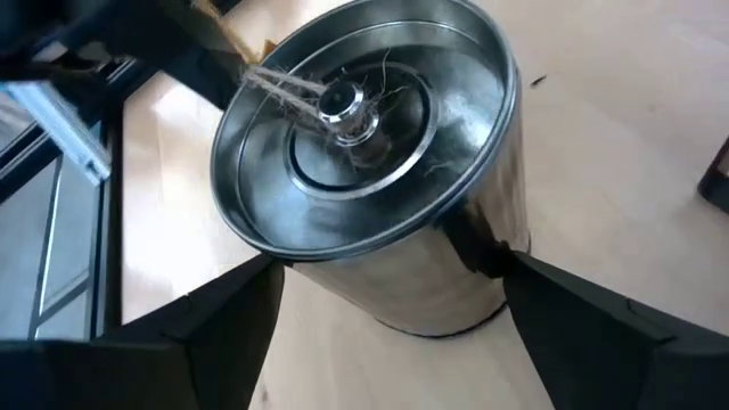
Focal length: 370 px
- Identify the one closer to the camera: pixel column 312, row 314 or pixel column 491, row 55.
- Going with pixel column 491, row 55.
